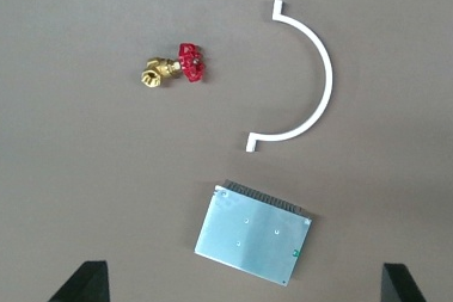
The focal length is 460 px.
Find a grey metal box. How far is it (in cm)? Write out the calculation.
Position in the image: (252, 235)
Edge pixels: (206, 215), (301, 250)
Size in pixels = √((301 − 206)² + (250 − 215)²) = 101 px
Actual size ≈ 13.1 cm
Depth = focal length × actual size / size in pixels = 460 × 13.1 / 101 = 59.7 cm
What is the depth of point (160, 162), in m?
0.634
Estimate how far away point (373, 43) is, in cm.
59.2
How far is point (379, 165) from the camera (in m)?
0.610
